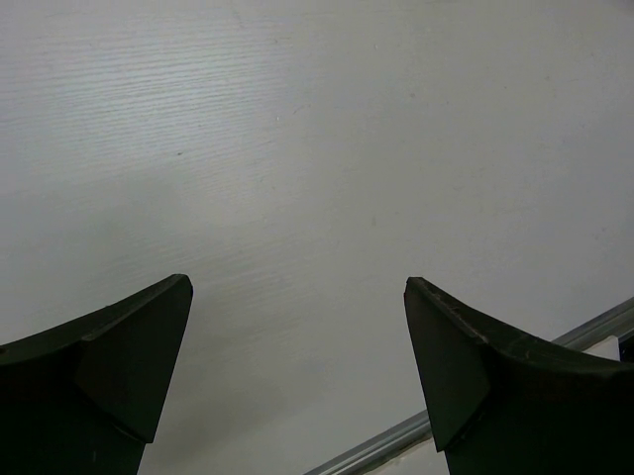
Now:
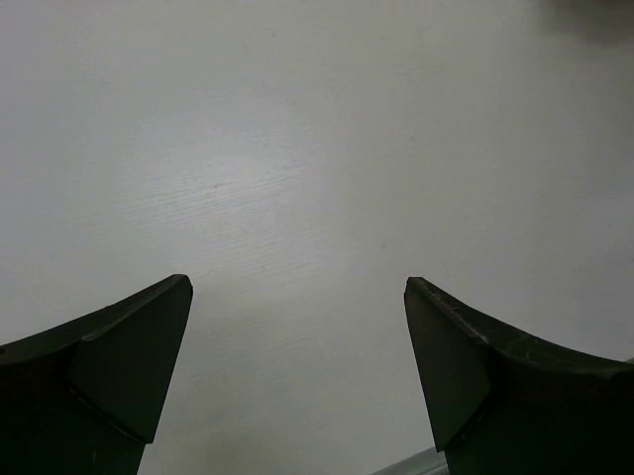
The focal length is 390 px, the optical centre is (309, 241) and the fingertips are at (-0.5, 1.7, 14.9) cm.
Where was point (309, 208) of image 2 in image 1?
[293, 179]
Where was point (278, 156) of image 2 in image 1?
[257, 114]
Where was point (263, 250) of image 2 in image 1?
[240, 232]
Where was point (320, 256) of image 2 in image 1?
[306, 237]
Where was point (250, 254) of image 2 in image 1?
[225, 237]
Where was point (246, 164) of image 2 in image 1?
[217, 124]
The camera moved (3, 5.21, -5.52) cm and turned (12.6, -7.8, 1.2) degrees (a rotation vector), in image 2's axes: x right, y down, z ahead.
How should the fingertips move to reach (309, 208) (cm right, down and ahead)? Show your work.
Same point in image 1: (293, 179)
Lens distortion: small
Without the rotation = (293, 179) rotated by (-12.6, 7.8, -1.2) degrees = (346, 265)
Shift in y = 265 - 208 = 57 px
Pixels from centre = 265 - 241 = 24 px
Depth = (focal length * move down - pixels from centre * move ahead) / shift = (390 * 5.21 - 24 * (-5.52)) / 57 = (2031.9 - (-132.48)) / 57 = 2164.38 / 57 = 38.0 cm
Right of the camera = (x - centre x) * depth / focal length = (309 - 309) * 38.0 / 390 = 0.0 cm
Down from the camera = (y - centre y) * depth / focal length = (208 - 241) * 38.0 / 390 = -3.2 cm
From the fingertips = (right, down, depth) - fingertips = (0.0, -3.2, 38.0) - (-0.5, 1.7, 14.9) = (0.5, -4.9, 23.1) cm
Would closing now pinch that exact spot? no
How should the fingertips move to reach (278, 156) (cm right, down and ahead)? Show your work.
Same point in image 1: (257, 114)
Lens distortion: small
Without the rotation = (257, 114) rotated by (-12.6, 7.8, -1.2) degrees = (310, 205)
Shift in y = 205 - 156 = 49 px
Pixels from centre = 205 - 241 = -36 px
Depth = (focal length * move down - pixels from centre * move ahead) / shift = (390 * 5.21 - (-36) * (-5.52)) / 49 = (2031.9 - 198.72) / 49 = 1833.18 / 49 = 37.4 cm
Right of the camera = (x - centre x) * depth / focal length = (278 - 309) * 37.4 / 390 = -3.0 cm
Down from the camera = (y - centre y) * depth / focal length = (156 - 241) * 37.4 / 390 = -8.2 cm
From the fingertips = (right, down, depth) - fingertips = (-3.0, -8.2, 37.4) - (-0.5, 1.7, 14.9) = (-2.5, -9.9, 22.5) cm
Would closing now pinch that exact spot? no
